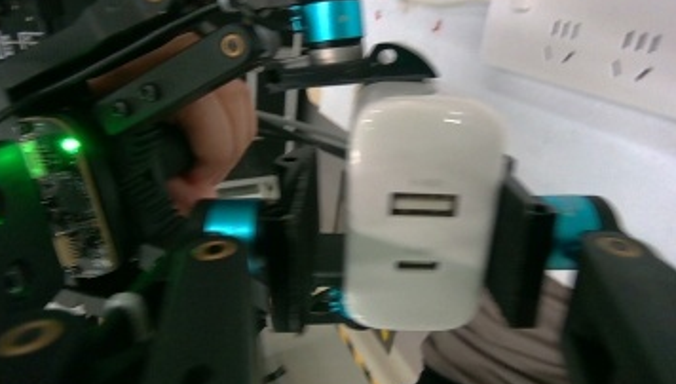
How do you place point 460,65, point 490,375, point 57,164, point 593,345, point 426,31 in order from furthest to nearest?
point 490,375 → point 426,31 → point 460,65 → point 57,164 → point 593,345

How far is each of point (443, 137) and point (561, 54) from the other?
7.55 inches

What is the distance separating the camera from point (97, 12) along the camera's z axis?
0.11 meters

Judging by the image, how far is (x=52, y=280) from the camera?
11.9 centimetres

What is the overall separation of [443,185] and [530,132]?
0.23 metres

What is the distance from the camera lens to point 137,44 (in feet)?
0.38

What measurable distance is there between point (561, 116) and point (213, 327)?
10.83 inches

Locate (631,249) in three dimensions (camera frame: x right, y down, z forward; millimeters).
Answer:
(52, 10, 71)

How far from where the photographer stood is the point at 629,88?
0.661 feet

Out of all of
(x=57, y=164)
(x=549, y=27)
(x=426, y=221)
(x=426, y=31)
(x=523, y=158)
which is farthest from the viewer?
(x=426, y=31)

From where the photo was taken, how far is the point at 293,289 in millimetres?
89

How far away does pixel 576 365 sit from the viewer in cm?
7.3

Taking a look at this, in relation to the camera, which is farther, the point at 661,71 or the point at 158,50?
the point at 661,71

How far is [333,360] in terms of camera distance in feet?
8.32

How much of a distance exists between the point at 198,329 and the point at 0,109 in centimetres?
10.3

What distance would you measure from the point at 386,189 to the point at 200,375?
0.05 meters

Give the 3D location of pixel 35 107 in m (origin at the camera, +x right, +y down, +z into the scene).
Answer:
(-0.084, -0.024, 0.116)

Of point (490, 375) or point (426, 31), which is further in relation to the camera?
point (490, 375)

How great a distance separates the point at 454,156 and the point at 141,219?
9.9 cm

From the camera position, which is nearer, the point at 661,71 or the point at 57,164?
the point at 57,164

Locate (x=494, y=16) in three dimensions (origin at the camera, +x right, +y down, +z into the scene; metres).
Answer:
(0.104, -0.117, 0.267)

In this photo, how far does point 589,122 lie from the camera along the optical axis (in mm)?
250

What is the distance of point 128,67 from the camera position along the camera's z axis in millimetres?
120
